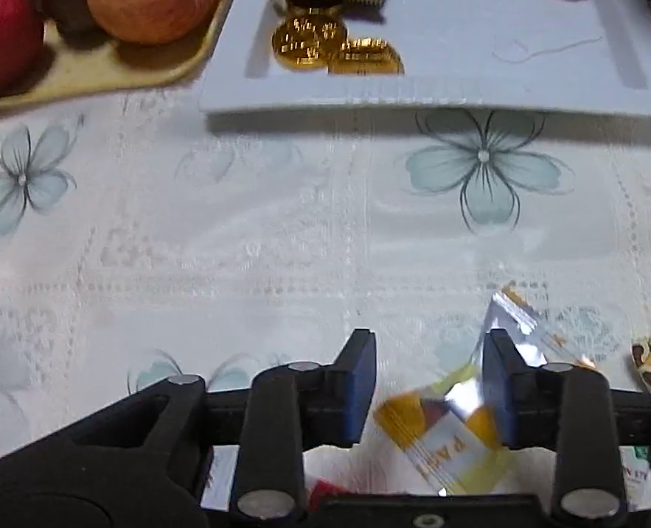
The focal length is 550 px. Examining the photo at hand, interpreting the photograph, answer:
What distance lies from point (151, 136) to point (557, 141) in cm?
21.3

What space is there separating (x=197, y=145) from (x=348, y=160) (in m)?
0.080

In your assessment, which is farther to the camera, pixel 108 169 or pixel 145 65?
pixel 145 65

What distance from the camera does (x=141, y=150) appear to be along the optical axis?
27.9 cm

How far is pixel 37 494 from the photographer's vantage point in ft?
0.206

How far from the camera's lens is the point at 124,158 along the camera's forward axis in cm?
28.0

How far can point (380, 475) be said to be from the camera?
0.647 feet

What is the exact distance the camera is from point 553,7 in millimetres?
289

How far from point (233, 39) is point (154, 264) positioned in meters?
0.131

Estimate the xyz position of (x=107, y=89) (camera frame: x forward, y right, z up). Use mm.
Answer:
(299, -134, 99)

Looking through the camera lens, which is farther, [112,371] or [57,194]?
[57,194]

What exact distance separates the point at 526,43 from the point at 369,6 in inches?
3.80

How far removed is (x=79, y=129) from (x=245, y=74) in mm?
106

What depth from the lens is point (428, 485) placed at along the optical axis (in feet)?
0.633

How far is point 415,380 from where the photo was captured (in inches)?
8.32

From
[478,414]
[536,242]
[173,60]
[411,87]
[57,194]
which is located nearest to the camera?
[478,414]

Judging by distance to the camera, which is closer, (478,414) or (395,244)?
(478,414)

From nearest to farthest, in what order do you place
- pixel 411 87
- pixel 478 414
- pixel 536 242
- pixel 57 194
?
pixel 478 414 < pixel 536 242 < pixel 411 87 < pixel 57 194

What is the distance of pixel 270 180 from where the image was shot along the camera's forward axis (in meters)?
0.260

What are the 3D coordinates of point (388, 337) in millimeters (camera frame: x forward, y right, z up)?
(220, 25, -30)

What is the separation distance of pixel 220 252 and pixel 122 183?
73 mm

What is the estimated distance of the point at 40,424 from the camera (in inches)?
8.76

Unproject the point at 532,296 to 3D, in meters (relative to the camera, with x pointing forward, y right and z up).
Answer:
(0.218, 0.086, -0.014)
